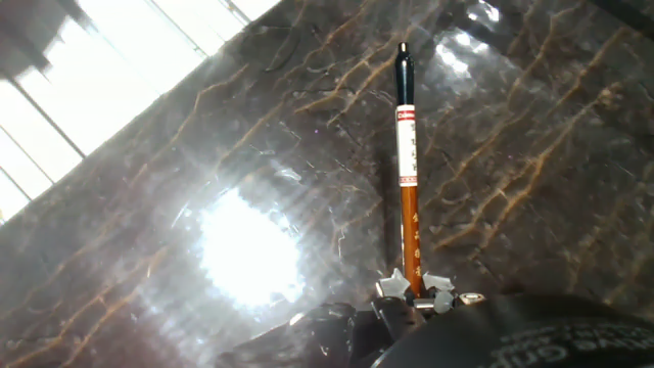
(1) Report the depth value at point (156, 333). Measure in mm.
Solution: Around 314 millimetres.
(2) Report the depth value at point (316, 231). Measure in mm.
Solution: Around 337 millimetres.
(3) Report the depth value at point (295, 303). Measure in mm.
Solution: Around 326 millimetres.
(4) Report the depth value at point (278, 243). Measure in mm.
Solution: Around 333 millimetres.
